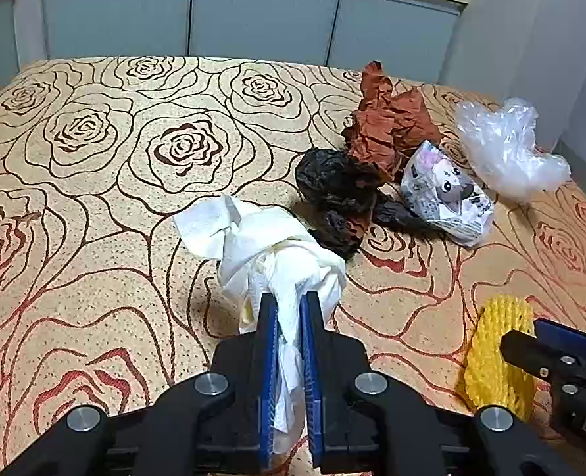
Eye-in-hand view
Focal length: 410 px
How far does pixel 210,350 lie from the point of view of this shot? Report lengths in metres.
approximately 0.19 m
distance from camera to pixel 273,162? Report lengths in metres.
approximately 0.31 m
How far into the scene is pixel 414,114, counting from the camera? Report lengths in metres.
approximately 0.29 m
Tell me the distance from the camera to pixel 406,350. Report lengths in metres.
approximately 0.21 m
What is the Euclidean distance between pixel 406,350 and pixel 414,114? Report lengths in metres.
approximately 0.18 m
Tell which is farther away: pixel 17,371 or pixel 331,138.
pixel 331,138
i need the depth for pixel 559,359
Report lengths in metres.
approximately 0.15 m
